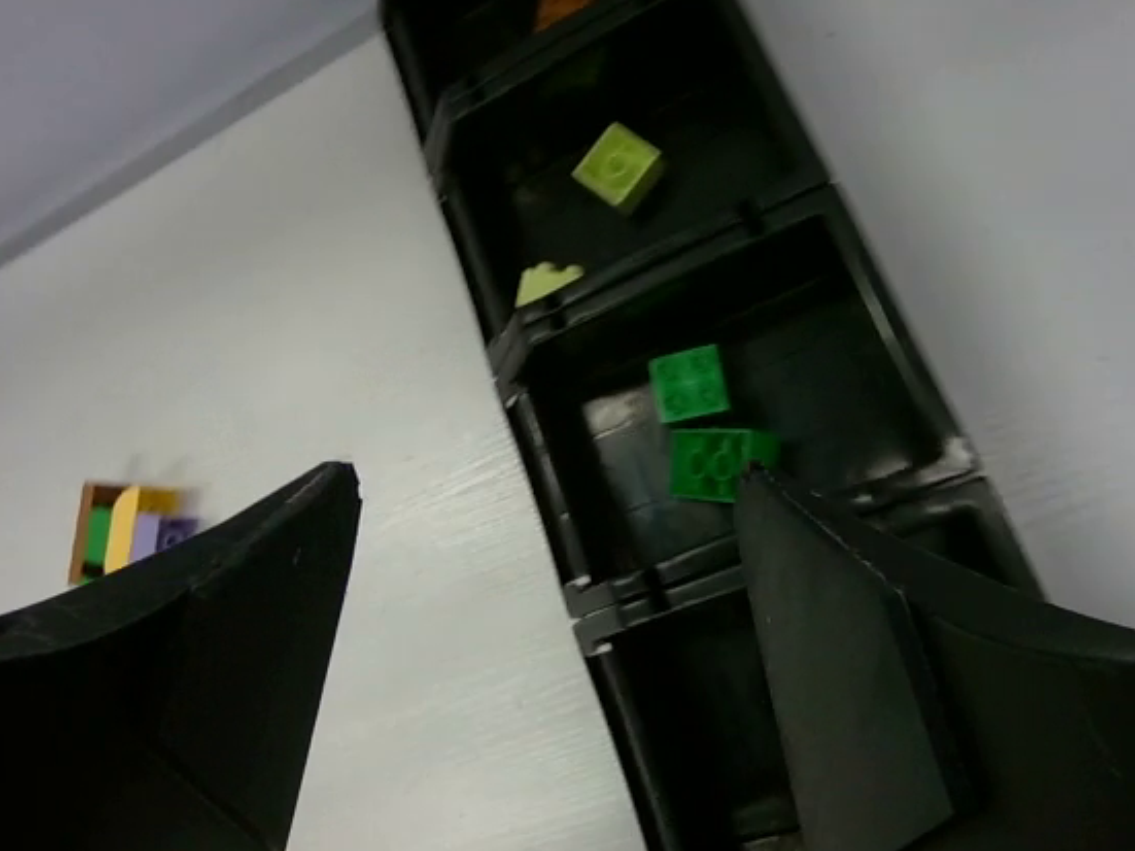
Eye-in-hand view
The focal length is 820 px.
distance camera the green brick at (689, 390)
14.7 in
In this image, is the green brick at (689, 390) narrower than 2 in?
Yes
